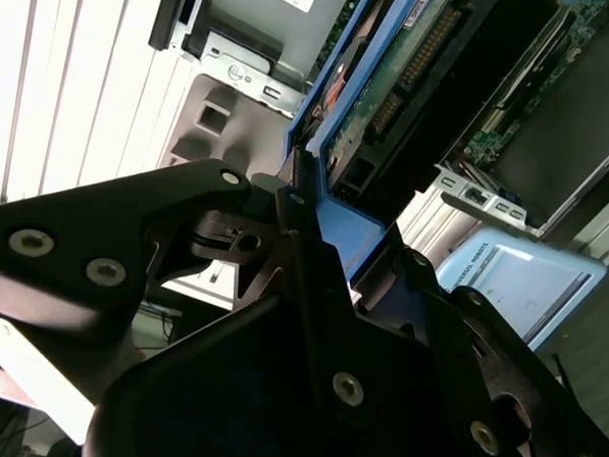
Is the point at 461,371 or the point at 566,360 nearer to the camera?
the point at 461,371

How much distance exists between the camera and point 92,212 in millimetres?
77

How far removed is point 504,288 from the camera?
0.55m

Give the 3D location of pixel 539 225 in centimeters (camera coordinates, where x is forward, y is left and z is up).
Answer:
(33.9, -19.9, 0.2)

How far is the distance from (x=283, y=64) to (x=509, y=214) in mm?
212

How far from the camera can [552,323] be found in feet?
1.99

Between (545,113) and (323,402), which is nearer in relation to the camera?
(323,402)

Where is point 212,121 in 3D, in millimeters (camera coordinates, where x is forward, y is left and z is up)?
(417, 95, 111)

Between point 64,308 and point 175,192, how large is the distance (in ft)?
0.12

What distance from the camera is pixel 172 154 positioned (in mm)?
425

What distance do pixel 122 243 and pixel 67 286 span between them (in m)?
0.01

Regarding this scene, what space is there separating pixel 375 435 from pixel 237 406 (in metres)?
0.02

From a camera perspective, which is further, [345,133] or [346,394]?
[345,133]

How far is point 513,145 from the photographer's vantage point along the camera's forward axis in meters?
0.44

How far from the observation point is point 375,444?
2.55 inches

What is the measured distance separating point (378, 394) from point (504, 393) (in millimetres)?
51

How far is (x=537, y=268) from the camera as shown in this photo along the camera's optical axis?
536 mm

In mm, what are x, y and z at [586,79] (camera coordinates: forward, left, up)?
(379, -270, 144)

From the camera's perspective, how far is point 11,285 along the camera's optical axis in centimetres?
6.1

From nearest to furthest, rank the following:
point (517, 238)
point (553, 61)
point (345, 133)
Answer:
point (345, 133) → point (553, 61) → point (517, 238)

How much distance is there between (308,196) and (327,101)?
0.08 metres

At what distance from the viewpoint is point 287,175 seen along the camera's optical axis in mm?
147

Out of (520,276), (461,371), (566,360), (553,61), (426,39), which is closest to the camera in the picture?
(461,371)
